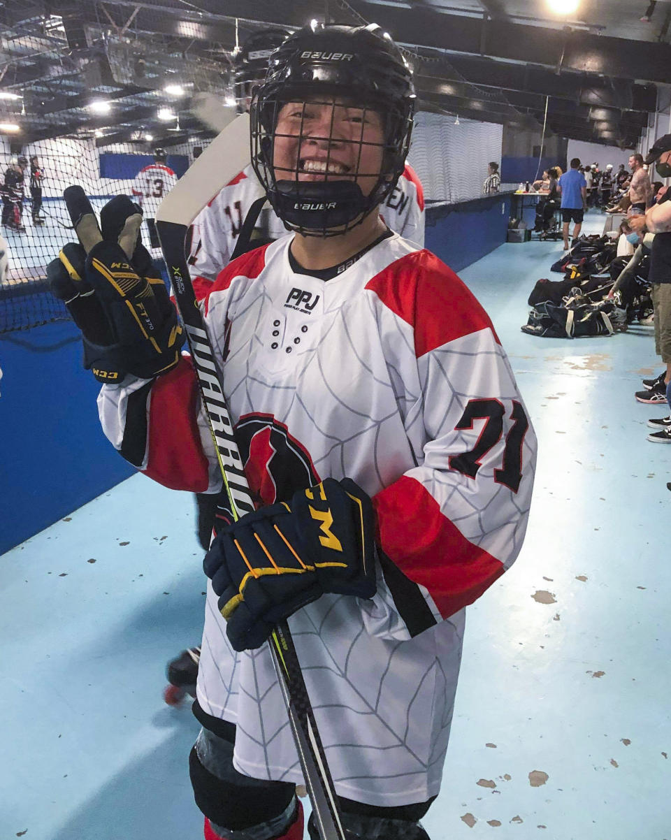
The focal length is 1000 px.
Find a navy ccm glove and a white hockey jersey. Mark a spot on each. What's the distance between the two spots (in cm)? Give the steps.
Navy ccm glove: at (116, 292), depth ≈ 145.2 cm
White hockey jersey: at (384, 432), depth ≈ 143.8 cm
Offset in the image plane ≈ 44.1 cm
Depth offset = 145.2 - 143.8 = 1.4 cm
Straight-line distance = √(offset in the image plane² + depth offset²) = √(44.1² + 1.4²) = 44.1 cm
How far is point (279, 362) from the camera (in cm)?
150.9
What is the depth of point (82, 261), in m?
1.447
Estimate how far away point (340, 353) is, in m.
1.439
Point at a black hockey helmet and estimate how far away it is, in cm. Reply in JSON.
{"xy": [333, 84], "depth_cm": 139.0}
